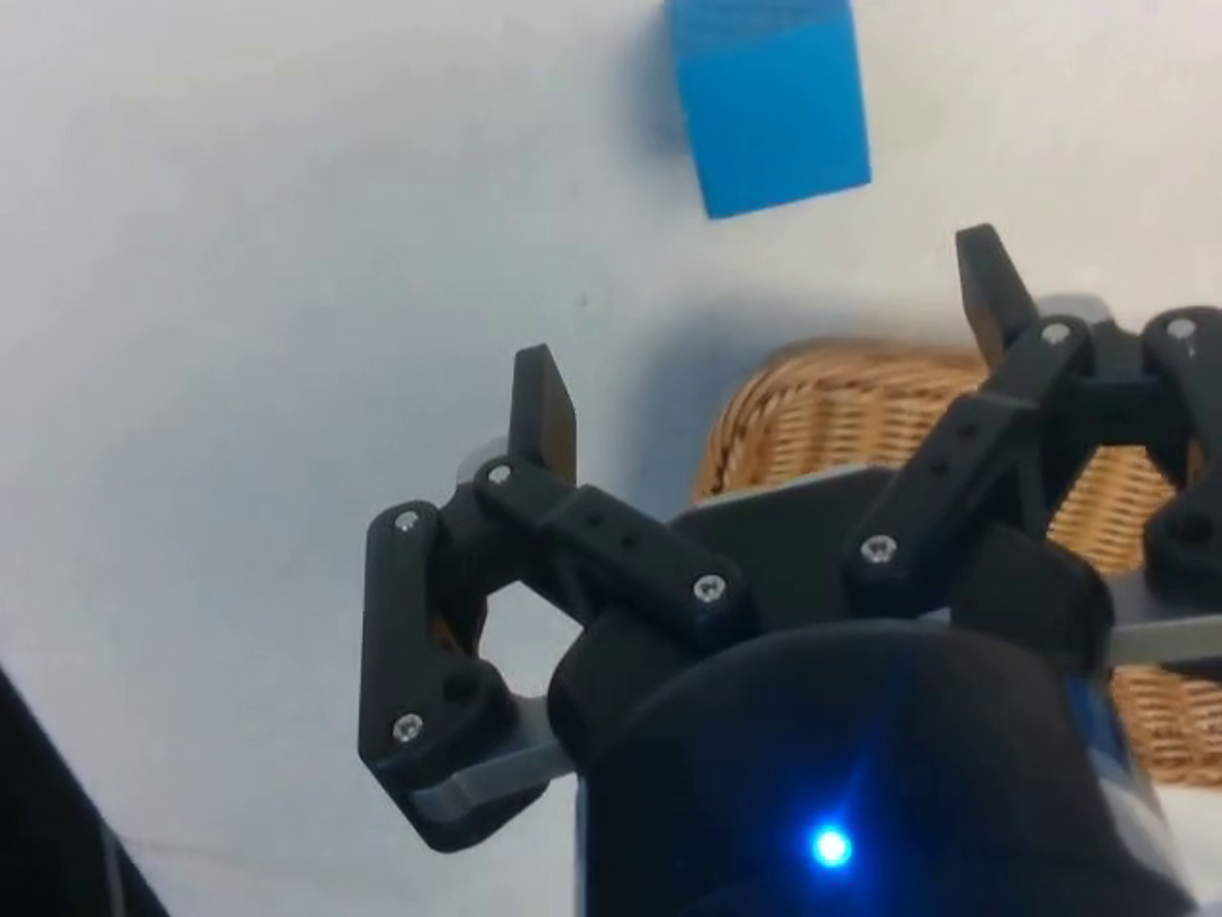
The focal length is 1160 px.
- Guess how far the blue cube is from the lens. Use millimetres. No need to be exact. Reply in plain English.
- The blue cube has a depth from the camera of 310 mm.
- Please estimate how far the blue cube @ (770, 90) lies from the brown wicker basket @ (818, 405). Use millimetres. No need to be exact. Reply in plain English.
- The real-world distance between the blue cube @ (770, 90) and the brown wicker basket @ (818, 405) is approximately 145 mm.
